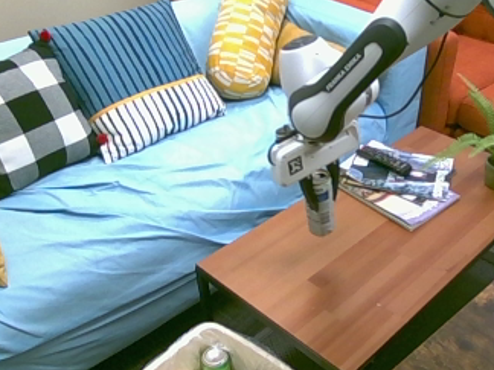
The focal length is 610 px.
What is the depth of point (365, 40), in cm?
87.2
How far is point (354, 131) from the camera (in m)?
1.203
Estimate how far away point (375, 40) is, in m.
0.863
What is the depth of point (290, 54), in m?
1.044
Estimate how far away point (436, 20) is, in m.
0.843
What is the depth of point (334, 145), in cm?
118.7
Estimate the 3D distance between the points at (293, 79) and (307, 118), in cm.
12.2
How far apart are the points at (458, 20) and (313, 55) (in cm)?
27.4
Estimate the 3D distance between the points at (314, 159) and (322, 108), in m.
0.223
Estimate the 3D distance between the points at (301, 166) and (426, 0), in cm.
42.5
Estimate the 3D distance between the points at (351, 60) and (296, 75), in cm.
18.1
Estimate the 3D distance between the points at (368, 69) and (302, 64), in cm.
18.6
